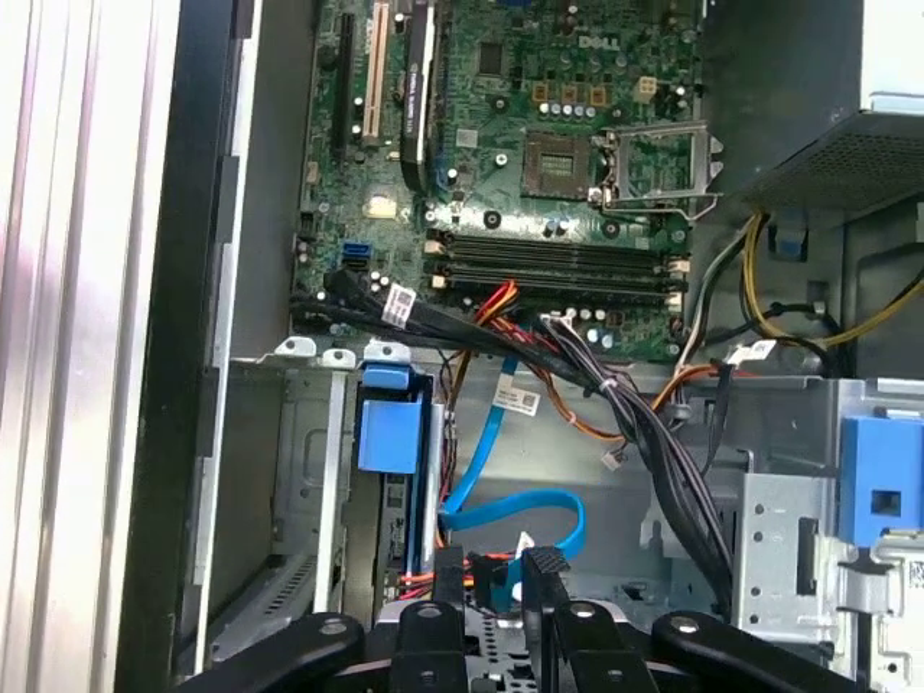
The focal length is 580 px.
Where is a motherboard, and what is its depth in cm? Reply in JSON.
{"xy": [495, 140], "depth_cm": 36.2}
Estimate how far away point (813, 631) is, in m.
0.209
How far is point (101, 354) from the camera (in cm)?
36.9
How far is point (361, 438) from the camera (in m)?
0.211
